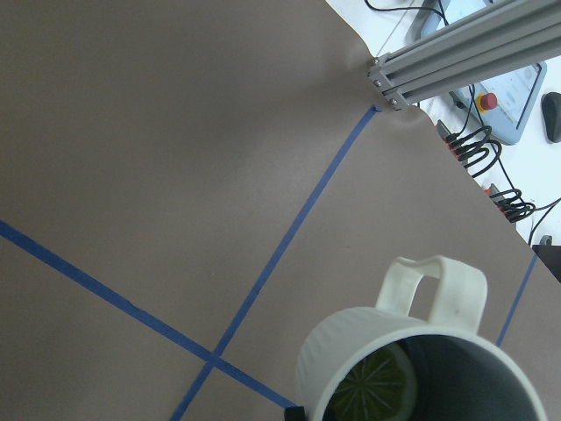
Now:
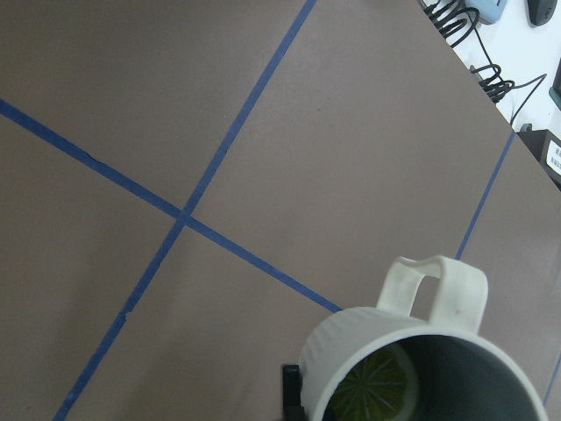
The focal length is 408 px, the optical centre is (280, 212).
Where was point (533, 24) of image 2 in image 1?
[551, 142]
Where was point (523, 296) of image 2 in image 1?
out of view
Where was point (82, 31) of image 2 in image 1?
[137, 188]
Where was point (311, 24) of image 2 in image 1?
[344, 169]
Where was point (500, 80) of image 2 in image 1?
[520, 201]
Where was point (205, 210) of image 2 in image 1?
[234, 351]
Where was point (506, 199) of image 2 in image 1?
[528, 324]
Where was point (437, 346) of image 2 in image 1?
on the gripper
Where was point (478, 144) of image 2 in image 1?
[500, 271]
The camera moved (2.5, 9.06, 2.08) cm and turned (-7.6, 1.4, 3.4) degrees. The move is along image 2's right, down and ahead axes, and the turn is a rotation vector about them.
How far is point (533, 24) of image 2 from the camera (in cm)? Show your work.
Match in image 1: (551, 142)
Lens distortion: small
Without the rotation = (551, 142) rotated by (7.6, -1.4, -3.4) degrees = (540, 70)
Shift in y = 70 - 24 = 46 px
Pixels from centre = 70 - 212 = -142 px
Depth = (focal length * move down - pixels from centre * move ahead) / shift = (408 * 9.06 - (-142) * 2.08) / 46 = (3696.48 - (-295.36)) / 46 = 3991.84 / 46 = 86.8 cm
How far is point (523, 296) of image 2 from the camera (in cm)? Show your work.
Match in image 1: out of view, so can't triangulate
Estimated depth ≈ 71.7 cm
